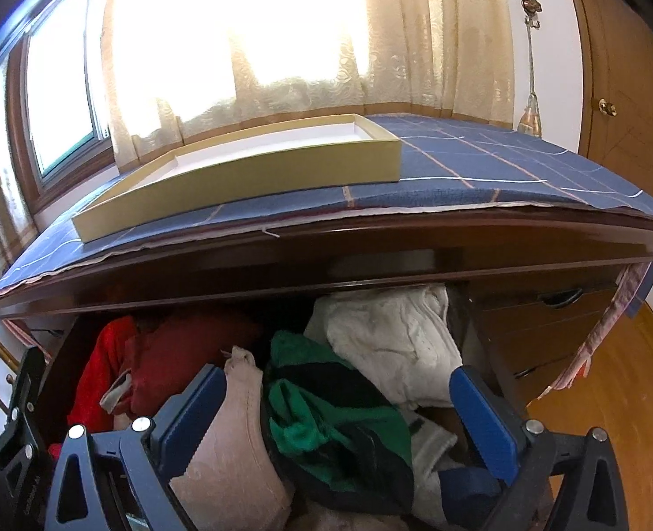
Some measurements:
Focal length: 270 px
Point <388, 62> sits 50 centimeters from the camera.
Of the two, point <199, 239> and point <527, 123>, the one nearest the camera is point <199, 239>.
The distance between the lens and point <387, 77> is 53 centimeters.
Seen from the camera, point <220, 178> lies at a depth of 18 centimeters.
Between point <220, 174> and point <463, 198>, the lens is nearest to point <463, 198>.
The vector from point <463, 198> to point <527, 123> has a length of 75 centimeters.
Straight-line distance, point <199, 239> to point <220, 174>: 5 centimeters.
